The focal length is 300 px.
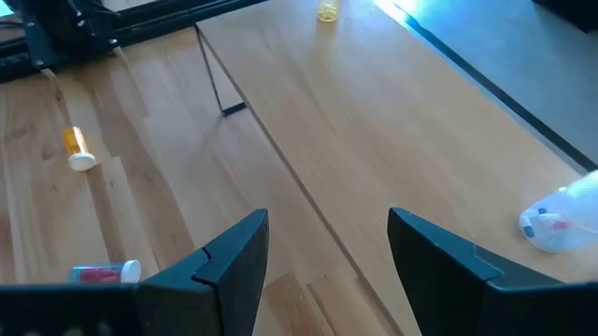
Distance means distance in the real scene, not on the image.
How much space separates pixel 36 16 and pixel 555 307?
24.50 inches

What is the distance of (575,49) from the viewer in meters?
1.886

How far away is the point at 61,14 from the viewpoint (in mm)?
439

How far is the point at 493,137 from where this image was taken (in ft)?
0.841

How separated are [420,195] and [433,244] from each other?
158 mm

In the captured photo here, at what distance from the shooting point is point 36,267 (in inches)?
12.83

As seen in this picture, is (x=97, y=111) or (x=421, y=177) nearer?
(x=421, y=177)

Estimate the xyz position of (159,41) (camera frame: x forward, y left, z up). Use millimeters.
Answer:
(521, 252, 219)

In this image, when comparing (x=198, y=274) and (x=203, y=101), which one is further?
(x=203, y=101)

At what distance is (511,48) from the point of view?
6.143 ft

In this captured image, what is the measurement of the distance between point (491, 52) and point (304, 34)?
1.992 m

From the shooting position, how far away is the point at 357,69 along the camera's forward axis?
0.956ft

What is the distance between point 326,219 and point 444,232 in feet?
0.436

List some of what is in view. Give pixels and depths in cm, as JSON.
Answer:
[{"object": "orange bottle", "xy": [77, 148], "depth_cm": 38.0}, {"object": "shelf leg", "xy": [233, 109], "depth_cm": 44.9}]

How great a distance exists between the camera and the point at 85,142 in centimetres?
41.0

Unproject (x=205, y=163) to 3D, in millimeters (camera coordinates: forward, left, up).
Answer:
(401, 132, 5)

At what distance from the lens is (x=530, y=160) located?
0.246m

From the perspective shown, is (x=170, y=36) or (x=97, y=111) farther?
(x=170, y=36)
